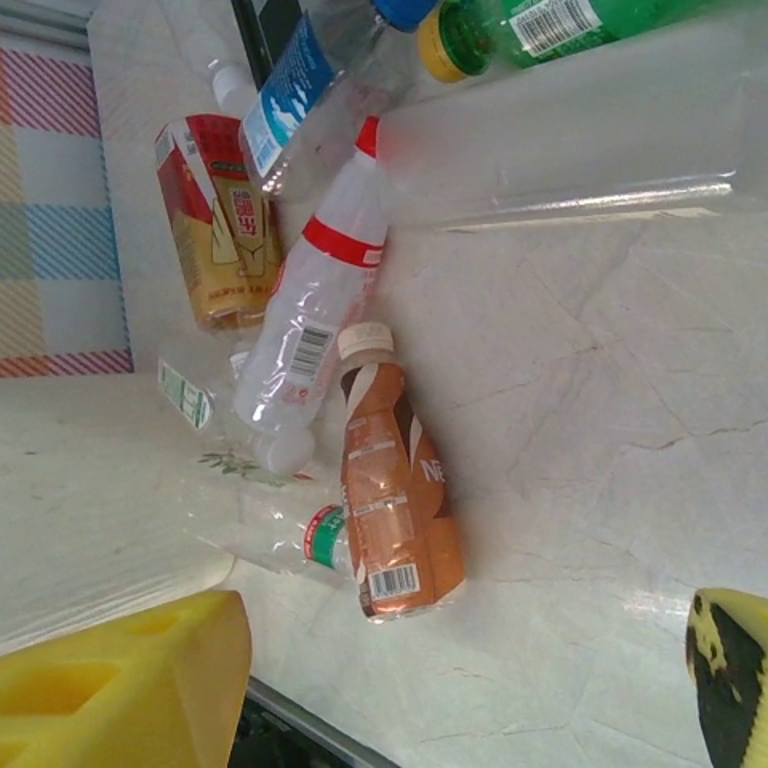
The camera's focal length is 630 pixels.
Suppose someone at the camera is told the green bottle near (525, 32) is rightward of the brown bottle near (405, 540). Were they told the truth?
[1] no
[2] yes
2
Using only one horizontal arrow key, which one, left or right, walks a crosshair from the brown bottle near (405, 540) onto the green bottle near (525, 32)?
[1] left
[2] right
2
